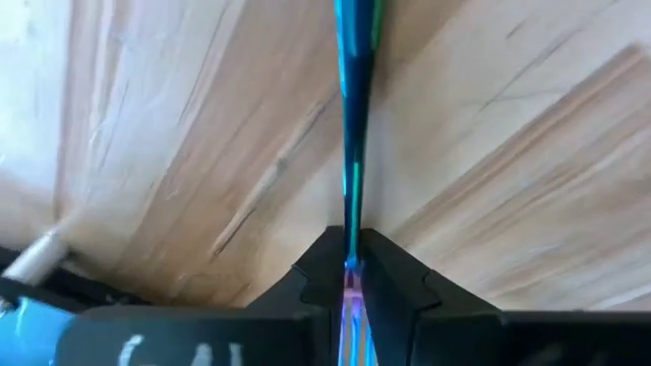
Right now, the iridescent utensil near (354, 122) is 4 centimeters from the gripper tips.
